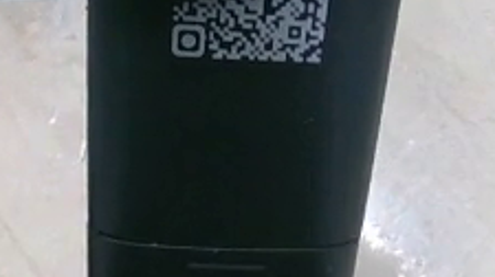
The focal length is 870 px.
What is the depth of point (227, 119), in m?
0.113
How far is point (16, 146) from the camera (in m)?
0.348
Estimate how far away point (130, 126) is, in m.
0.113
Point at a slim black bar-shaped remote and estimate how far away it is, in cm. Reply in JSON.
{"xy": [216, 139], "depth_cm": 11.4}
